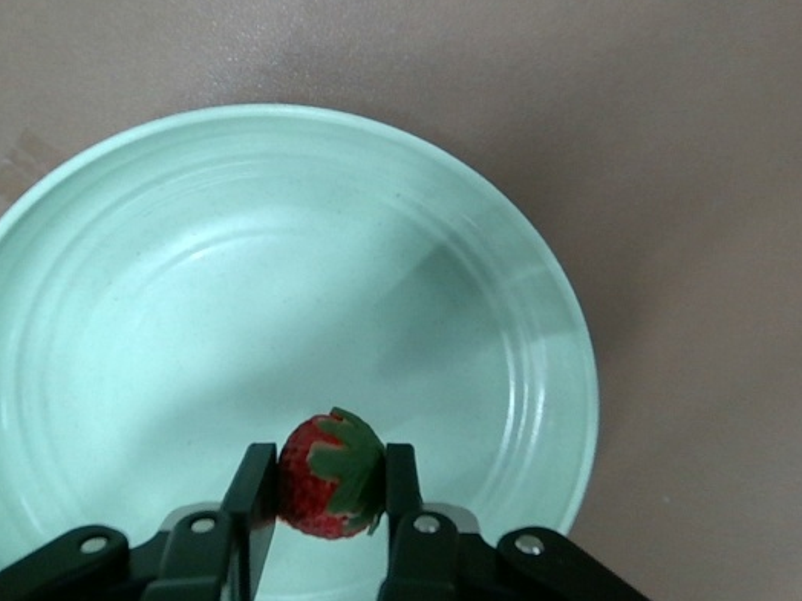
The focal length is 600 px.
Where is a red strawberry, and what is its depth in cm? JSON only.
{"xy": [308, 485], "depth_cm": 14.5}
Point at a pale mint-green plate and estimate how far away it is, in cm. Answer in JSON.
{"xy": [54, 248], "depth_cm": 17.0}
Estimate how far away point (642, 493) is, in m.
0.218
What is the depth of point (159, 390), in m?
0.192
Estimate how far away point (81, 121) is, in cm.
17.8
